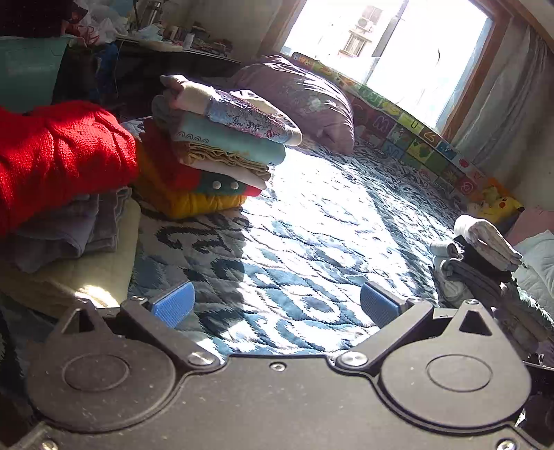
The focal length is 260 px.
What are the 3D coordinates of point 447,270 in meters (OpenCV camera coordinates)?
(0.422, 0.118, 0.535)

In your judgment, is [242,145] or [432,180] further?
[432,180]

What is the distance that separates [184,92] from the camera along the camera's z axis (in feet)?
0.85

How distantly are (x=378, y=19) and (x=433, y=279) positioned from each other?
5.733 feet

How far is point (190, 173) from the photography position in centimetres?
33.9

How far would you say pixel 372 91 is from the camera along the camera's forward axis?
4.885ft

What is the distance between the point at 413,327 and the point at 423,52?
6.511 feet

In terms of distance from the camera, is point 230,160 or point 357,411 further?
point 230,160

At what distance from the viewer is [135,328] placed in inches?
2.79

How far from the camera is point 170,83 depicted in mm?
268

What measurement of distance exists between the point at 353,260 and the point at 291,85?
3.137 feet

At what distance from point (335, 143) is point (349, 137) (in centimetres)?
9.7

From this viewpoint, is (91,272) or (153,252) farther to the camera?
(153,252)

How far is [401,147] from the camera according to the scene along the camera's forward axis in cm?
164.8

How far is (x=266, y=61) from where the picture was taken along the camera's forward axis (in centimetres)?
113.4

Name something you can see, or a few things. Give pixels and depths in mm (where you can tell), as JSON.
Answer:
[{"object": "blue patterned quilt", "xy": [312, 242], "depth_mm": 481}, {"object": "teal bin", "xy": [31, 69]}, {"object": "red knit sweater", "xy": [55, 156]}, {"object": "window", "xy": [398, 35]}, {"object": "purple pillow", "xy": [305, 100], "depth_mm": 1121}]

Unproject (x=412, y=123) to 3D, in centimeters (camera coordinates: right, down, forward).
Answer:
(92.9, -69.0, 151.7)

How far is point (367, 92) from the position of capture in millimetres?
1504
